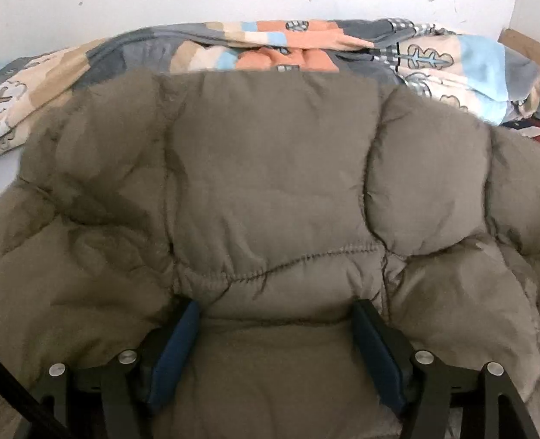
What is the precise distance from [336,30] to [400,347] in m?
0.569

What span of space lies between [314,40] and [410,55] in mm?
205

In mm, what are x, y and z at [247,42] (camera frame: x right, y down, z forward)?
(-38, -297, 373)

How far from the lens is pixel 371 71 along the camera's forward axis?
375mm

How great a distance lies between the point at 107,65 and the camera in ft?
1.051

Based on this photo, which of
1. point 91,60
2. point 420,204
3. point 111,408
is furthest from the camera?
point 91,60

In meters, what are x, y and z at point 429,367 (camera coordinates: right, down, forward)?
(0.049, 0.045, 0.062)

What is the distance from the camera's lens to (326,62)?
1.206 feet

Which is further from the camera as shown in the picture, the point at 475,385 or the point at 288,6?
the point at 288,6

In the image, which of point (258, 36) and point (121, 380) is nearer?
point (121, 380)

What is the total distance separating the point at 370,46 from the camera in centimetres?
42.1

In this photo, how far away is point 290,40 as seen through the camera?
389 millimetres

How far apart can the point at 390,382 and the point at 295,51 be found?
0.457 metres

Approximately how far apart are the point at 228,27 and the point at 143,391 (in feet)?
1.787

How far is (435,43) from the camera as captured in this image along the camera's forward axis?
0.397 m

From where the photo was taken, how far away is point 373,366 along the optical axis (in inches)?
3.19

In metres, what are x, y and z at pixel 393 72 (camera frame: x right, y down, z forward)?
(0.217, -0.266, 0.383)

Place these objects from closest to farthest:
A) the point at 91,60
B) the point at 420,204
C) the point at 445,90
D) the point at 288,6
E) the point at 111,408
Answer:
the point at 111,408
the point at 420,204
the point at 91,60
the point at 445,90
the point at 288,6

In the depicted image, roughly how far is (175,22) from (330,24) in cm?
50.3

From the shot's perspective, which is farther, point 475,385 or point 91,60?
point 91,60

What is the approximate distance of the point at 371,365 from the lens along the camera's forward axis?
0.083 meters

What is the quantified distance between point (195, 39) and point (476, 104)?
532 mm

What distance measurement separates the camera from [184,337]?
9.4 centimetres
